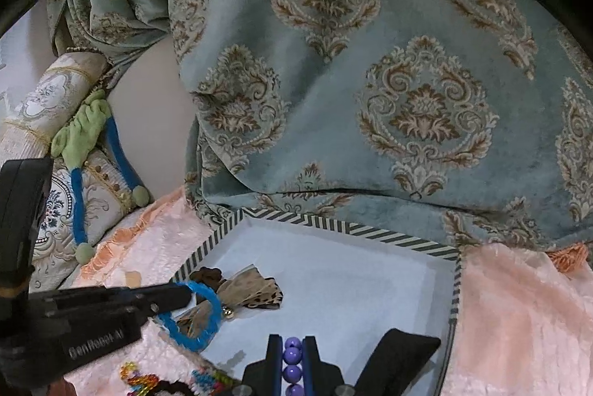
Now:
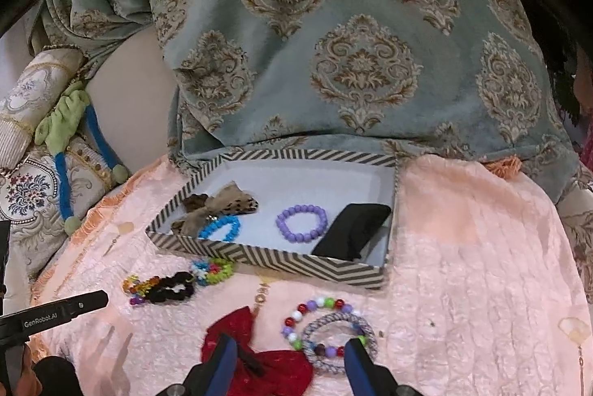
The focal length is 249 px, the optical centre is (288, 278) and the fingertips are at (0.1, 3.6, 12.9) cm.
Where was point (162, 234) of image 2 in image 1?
[164, 330]
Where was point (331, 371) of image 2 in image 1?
out of view
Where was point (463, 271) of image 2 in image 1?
out of view
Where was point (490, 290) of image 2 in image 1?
out of view
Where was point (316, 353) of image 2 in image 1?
out of view
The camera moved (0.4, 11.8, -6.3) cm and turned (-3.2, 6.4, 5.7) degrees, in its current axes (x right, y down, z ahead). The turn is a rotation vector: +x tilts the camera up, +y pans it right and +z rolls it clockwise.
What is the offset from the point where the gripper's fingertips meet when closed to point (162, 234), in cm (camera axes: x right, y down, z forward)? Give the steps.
In image 1: (164, 330)
Lens distortion: too large to triangulate
Estimated depth ≈ 30.4 cm
Right of the camera ≈ -17.0 cm
Down from the camera ≈ -5.9 cm
From the fingertips = (right, down, depth) - fingertips = (-17.0, -5.9, 30.4) - (0.1, 3.6, 12.9) = (-17.1, -9.5, 17.5) cm
Between the fingers? no
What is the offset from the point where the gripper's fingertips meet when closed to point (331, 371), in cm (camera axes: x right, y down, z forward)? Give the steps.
In image 1: out of view, so can't triangulate
Estimated depth ≈ 18.1 cm
Right of the camera ≈ 3.4 cm
Down from the camera ≈ 7.2 cm
From the fingertips = (right, down, depth) - fingertips = (3.4, 7.2, 18.1) - (0.1, 3.6, 12.9) = (3.3, 3.6, 5.2) cm
Between the fingers? no
